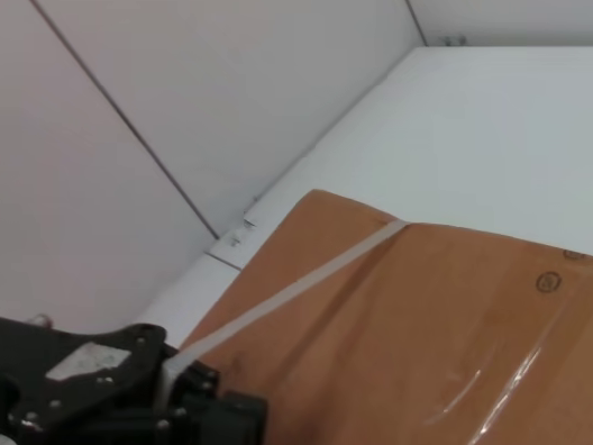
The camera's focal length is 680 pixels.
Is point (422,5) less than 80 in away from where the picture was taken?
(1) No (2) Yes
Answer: (2) Yes
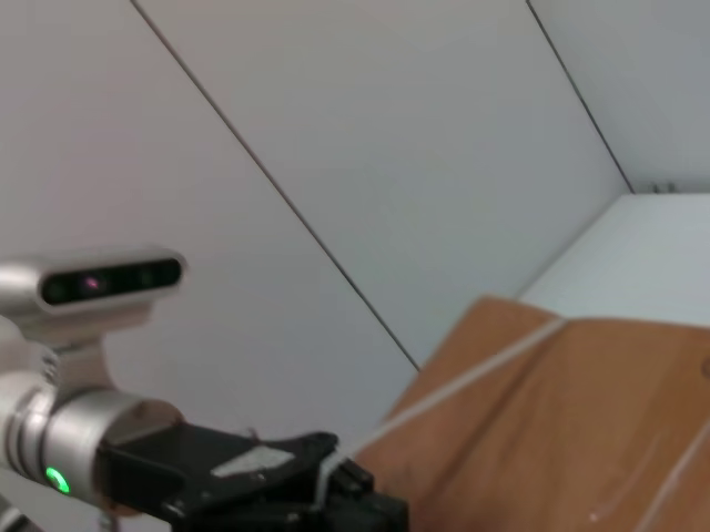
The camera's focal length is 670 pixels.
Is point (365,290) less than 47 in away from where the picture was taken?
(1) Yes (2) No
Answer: (1) Yes
